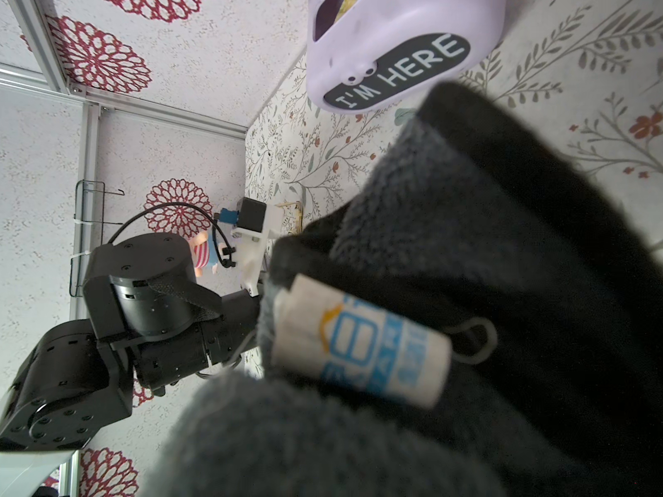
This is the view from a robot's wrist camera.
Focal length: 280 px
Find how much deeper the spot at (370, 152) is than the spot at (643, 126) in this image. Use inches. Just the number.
7.3
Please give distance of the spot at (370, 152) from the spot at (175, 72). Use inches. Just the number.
20.8
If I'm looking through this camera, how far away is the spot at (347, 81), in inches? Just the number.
10.1
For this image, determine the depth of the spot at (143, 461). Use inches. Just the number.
26.2
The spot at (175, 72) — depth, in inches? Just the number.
23.4
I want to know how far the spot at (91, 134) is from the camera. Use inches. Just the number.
24.5
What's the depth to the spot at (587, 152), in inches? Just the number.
7.4
